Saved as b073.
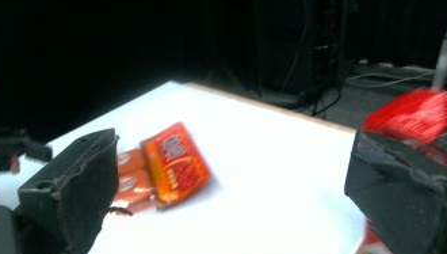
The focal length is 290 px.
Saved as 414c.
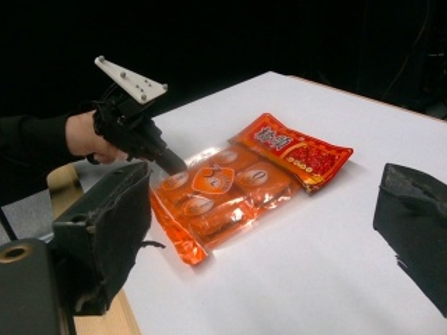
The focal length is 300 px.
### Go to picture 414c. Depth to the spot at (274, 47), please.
Maybe 1.52 metres.

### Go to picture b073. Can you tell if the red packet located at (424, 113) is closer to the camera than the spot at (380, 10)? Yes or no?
Yes

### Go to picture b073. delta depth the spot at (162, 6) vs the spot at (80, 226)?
The spot at (162, 6) is 1.35 metres farther back.

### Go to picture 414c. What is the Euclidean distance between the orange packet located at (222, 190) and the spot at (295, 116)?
It comes to 0.23 metres.

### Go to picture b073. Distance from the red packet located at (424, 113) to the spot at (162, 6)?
Close to 1.44 metres.

